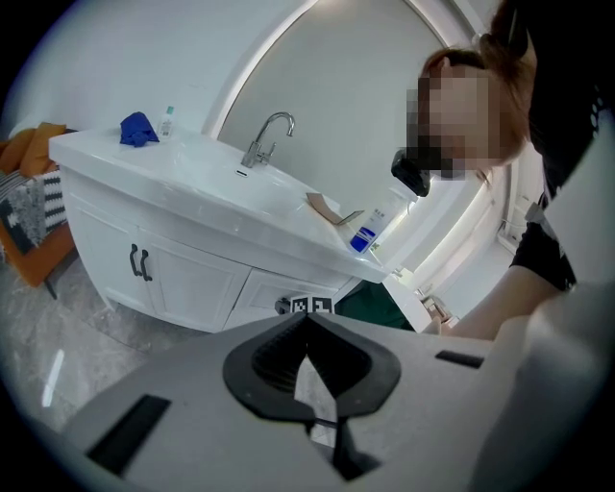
Question: I need to know: is the surface at (430, 315) nearer the camera than the surface at (253, 248) is? Write 1 for yes and 0 for no.
Answer: 0

Question: The white vanity at (183, 207) or the surface at (382, 277), farther from camera?
Answer: The surface at (382, 277)

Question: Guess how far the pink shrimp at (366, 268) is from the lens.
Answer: I don't see a pink shrimp.

